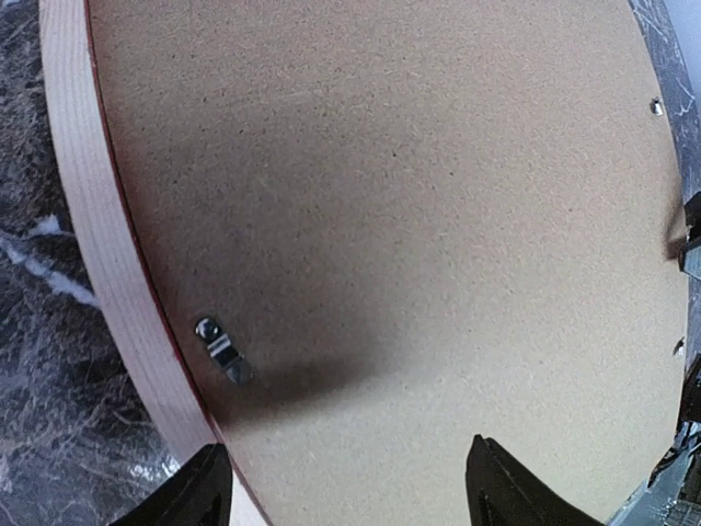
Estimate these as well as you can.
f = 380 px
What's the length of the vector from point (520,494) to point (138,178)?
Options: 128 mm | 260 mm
128 mm
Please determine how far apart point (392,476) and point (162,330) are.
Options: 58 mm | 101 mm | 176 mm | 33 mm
101 mm
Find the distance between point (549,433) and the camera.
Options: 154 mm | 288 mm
154 mm
